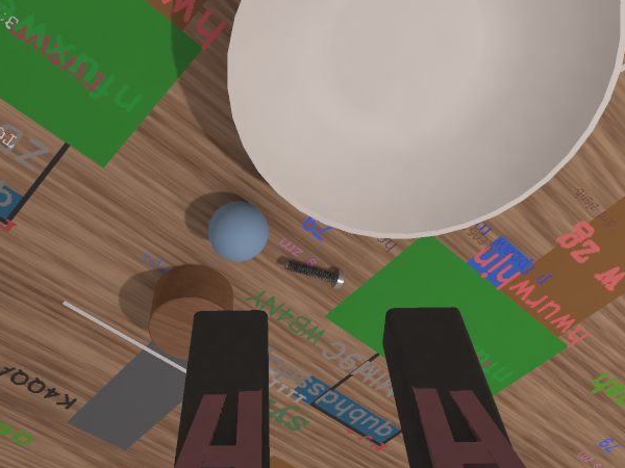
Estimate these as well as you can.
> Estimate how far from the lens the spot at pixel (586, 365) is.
roughly 44.7 centimetres
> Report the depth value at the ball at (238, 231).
roughly 32.8 centimetres
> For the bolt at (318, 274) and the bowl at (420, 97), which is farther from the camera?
the bolt
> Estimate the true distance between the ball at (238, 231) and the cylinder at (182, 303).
roughly 5.5 centimetres
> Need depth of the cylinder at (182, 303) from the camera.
roughly 34.9 centimetres
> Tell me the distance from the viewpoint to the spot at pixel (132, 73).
roughly 30.7 centimetres
